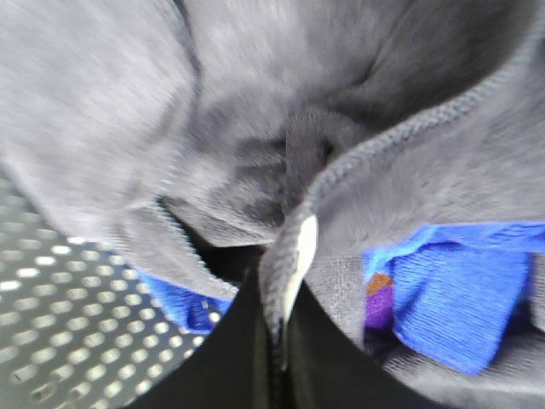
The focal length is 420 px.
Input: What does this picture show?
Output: A close-up of crumpled grey and blue fabric next to a surface full of holes, with a blurry dark gripper part at the bottom.
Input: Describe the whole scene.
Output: Soft grey cloth with stitched edges lies in folds across most of the view, with bright blue fabric showing beneath it and a small orange and purple patch near the blue. A perforated, light-coloured surface runs along the lower left. A dark, out-of-focus shape, probably part of the gripper, rises from the bottom edge.
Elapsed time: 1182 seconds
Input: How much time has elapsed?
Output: 1182 seconds
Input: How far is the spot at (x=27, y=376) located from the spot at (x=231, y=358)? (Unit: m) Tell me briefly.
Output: About 0.131 m, straight-line.
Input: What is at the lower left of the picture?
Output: A light surface with rows of holes, likely a basket's side
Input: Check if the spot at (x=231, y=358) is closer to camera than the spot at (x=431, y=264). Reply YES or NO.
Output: YES
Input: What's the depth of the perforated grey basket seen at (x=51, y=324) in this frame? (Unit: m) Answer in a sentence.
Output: The camera is 0.179 m from the perforated grey basket seen at (x=51, y=324).
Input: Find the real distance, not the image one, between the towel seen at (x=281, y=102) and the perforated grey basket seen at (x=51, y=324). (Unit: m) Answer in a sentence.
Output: They're about 0.134 m apart.
